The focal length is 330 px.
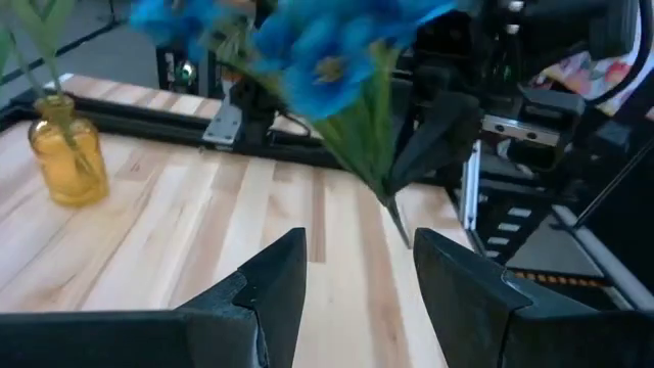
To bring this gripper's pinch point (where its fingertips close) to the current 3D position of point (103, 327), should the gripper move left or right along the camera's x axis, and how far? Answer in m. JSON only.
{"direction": "left", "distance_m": 0.034}

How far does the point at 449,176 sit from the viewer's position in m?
0.627

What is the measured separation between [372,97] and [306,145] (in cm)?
47.0

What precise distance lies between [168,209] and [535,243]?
2.205 metres

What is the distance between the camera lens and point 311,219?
49.1 cm

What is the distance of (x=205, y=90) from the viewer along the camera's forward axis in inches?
76.25

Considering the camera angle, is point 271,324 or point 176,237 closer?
point 271,324

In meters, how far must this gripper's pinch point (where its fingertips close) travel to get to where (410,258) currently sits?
0.385

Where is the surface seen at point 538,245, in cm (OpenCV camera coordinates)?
(127.9, 36.0, 202.3)

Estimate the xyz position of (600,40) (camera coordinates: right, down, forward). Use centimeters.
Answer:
(17.8, -9.7, 21.6)

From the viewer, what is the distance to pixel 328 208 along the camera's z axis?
51.9cm

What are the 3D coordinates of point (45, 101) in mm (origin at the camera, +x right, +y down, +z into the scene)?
(-306, -92, 352)

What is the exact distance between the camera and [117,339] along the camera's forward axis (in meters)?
0.036

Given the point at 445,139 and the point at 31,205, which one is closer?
the point at 445,139

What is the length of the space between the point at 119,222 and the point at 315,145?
336 millimetres

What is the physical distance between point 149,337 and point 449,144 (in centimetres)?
22.2

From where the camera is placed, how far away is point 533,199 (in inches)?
25.49

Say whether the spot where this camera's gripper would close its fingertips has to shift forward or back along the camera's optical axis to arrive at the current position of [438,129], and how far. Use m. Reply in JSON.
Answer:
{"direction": "forward", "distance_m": 0.104}

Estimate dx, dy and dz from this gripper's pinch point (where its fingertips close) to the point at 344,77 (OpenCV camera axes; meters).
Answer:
(-0.005, -0.058, 0.006)

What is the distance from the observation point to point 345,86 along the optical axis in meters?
0.117

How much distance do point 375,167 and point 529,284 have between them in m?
0.117

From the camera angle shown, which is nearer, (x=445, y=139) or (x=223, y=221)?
(x=445, y=139)

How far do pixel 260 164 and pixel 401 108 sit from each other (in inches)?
15.25

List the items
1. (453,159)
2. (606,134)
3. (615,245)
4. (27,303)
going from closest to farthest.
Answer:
(453,159), (27,303), (606,134), (615,245)

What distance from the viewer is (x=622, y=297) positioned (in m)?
1.806

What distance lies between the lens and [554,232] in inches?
85.52

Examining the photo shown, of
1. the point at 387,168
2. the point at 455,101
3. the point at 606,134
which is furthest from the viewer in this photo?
the point at 606,134
